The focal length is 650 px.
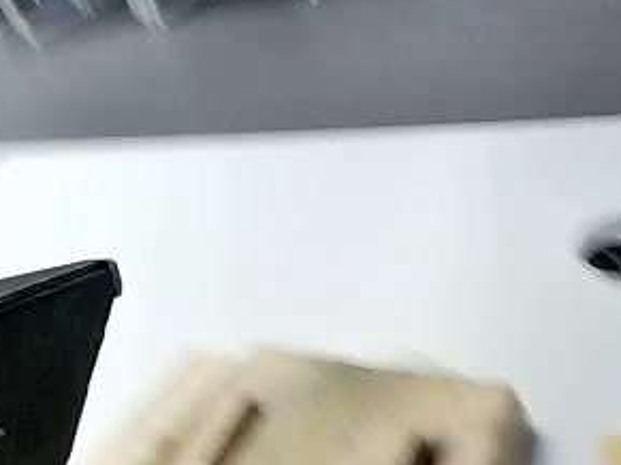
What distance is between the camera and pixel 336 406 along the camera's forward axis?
0.26 m

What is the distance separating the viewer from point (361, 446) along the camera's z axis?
239 mm

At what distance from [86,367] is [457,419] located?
17.3cm

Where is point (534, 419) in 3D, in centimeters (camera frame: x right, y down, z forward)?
(9.1, 7.6, 25.4)

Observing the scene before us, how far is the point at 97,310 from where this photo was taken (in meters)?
0.10

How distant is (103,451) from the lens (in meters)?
0.31

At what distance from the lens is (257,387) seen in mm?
277

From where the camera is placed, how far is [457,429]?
23.3 centimetres

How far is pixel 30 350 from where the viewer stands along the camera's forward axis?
0.08m

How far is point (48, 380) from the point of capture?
0.08 metres

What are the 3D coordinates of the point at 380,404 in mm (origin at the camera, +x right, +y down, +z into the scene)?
(28, 67, 251)

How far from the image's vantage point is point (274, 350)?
0.956ft

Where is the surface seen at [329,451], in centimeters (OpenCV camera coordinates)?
(0.7, 8.2, 24.2)
